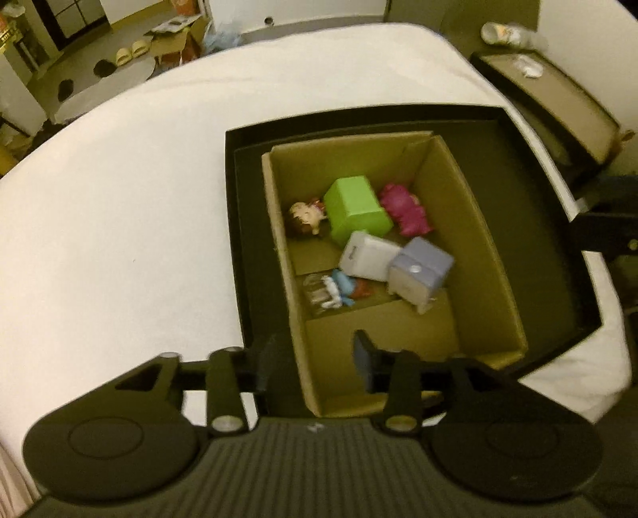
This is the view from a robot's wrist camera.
(1) depth check: the spot at (168,51) vs the spot at (356,21), which is farther
Solution: the spot at (356,21)
(2) How far back from the lens is the spot at (190,197) (cm)? Round it.
Solution: 33 cm
(3) What distance separates the spot at (412,413) from the camera (cm)? Round it.
Solution: 6 cm
(4) Depth check: which is nearer the camera, the spot at (181,266) or the spot at (172,103)?
Solution: the spot at (181,266)
